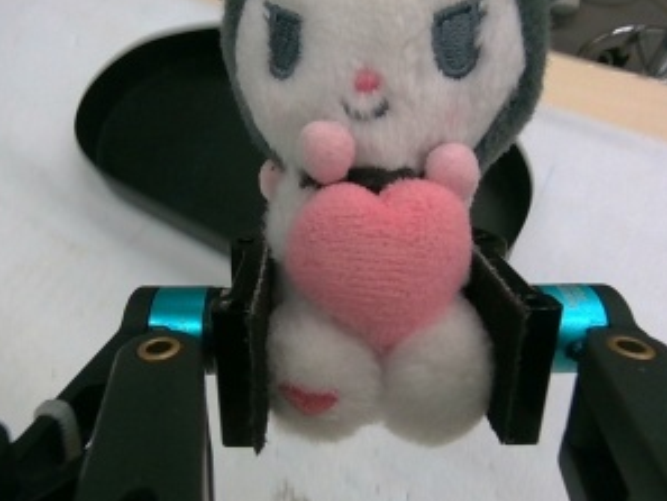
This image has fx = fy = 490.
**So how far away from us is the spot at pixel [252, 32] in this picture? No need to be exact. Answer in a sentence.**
The spot at pixel [252, 32] appears at a camera distance of 8 centimetres.

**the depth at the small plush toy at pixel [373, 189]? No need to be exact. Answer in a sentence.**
As far as I can tell, the small plush toy at pixel [373, 189] is 8 centimetres from the camera.

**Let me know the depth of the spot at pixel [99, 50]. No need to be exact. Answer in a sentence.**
The spot at pixel [99, 50] is at a depth of 40 centimetres.

